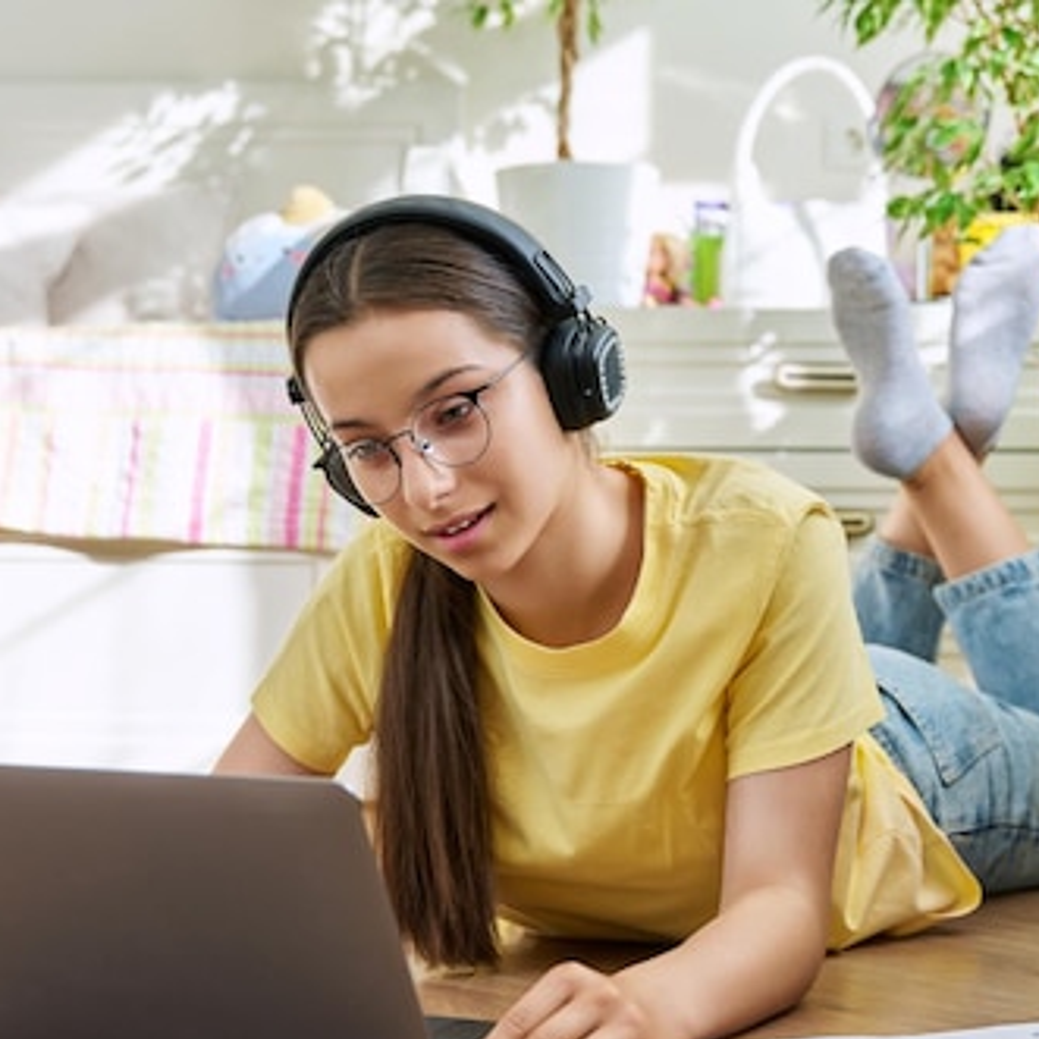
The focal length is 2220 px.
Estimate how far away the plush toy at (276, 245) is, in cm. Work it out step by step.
Edge pixels: (307, 185), (231, 321)
Actual span ~ 23.8 cm
Span in the image = sqrt((307 - 231)**2 + (321 - 185)**2) = 156 px
Depth = focal length * actual span / span in the image = 2220 * 23.8 / 156 = 338.7 cm
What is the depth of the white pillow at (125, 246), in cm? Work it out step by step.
Edge pixels: (52, 284), (209, 283)
Actual span ~ 26.1 cm
Span in the image = sqrt((209 - 52)**2 + (284 - 283)**2) = 157 px
Depth = focal length * actual span / span in the image = 2220 * 26.1 / 157 = 369.1 cm
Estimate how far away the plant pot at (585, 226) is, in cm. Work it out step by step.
Edge pixels: (496, 192), (656, 192)
Actual span ~ 24.0 cm
Span in the image = 656 - 496 = 160 px
Depth = focal length * actual span / span in the image = 2220 * 24.0 / 160 = 333.0 cm
